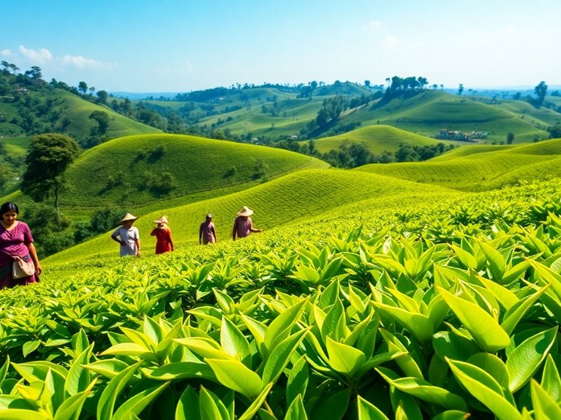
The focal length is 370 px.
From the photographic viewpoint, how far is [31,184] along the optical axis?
5656 cm

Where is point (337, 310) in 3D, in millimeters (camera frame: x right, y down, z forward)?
(265, 466, 1693)

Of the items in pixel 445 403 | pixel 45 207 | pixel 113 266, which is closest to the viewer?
pixel 445 403

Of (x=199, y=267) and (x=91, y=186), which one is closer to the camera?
(x=199, y=267)

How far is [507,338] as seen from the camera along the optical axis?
48.6 inches

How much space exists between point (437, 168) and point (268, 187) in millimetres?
23322

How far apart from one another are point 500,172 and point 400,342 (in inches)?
1920

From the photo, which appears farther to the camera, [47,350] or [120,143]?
[120,143]

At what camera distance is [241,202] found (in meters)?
40.7

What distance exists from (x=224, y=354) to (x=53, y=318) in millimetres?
2696

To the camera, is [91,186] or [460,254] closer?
[460,254]

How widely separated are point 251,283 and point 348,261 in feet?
2.86

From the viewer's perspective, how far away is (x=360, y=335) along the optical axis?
153 centimetres

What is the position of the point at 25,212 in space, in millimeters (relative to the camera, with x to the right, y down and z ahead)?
(-39520, 463, 59940)

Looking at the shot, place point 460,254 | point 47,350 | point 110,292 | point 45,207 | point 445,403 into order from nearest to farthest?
point 445,403 < point 460,254 < point 47,350 < point 110,292 < point 45,207

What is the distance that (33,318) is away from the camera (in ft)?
10.2

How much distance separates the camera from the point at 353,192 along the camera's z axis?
34924mm

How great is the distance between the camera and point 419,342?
4.99ft

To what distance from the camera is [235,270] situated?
3.52 m

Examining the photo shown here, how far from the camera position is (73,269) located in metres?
15.9

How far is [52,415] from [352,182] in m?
37.3

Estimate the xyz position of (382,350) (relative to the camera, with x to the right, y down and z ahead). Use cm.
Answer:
(43, 59, 153)

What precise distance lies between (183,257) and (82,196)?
70438 mm
